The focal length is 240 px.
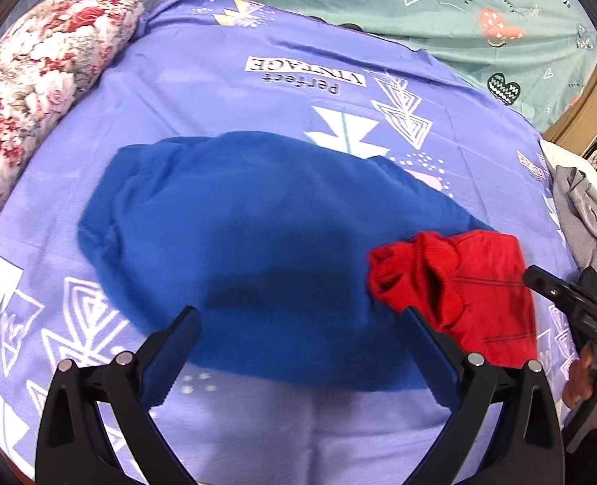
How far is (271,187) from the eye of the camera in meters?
0.166

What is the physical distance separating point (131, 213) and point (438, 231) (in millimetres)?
253

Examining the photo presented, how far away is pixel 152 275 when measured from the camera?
13.2cm

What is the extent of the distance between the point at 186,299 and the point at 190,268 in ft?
0.064

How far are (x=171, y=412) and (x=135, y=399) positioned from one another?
0.102 meters

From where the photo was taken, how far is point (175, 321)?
9.0 centimetres

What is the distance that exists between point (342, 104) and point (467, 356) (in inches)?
12.15

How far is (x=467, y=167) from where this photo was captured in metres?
0.295

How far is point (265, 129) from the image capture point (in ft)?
0.788

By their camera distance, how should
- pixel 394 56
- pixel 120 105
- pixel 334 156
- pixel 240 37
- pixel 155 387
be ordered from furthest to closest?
pixel 394 56, pixel 240 37, pixel 120 105, pixel 334 156, pixel 155 387

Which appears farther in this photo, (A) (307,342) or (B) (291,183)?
(B) (291,183)

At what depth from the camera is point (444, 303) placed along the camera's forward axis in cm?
14.5

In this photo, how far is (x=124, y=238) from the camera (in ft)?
0.425

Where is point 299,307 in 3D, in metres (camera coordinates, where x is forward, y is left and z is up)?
(0.150, -0.001, -0.041)

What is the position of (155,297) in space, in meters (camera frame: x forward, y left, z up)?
(0.130, 0.088, -0.034)

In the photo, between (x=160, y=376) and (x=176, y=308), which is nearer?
(x=160, y=376)

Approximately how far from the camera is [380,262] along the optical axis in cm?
16.6

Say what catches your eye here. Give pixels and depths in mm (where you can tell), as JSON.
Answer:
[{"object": "green sheet", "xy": [438, 22]}, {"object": "purple bedsheet", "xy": [204, 81], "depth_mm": 251}, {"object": "floral bolster", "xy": [33, 66]}, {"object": "red garment", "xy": [470, 287], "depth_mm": 174}]
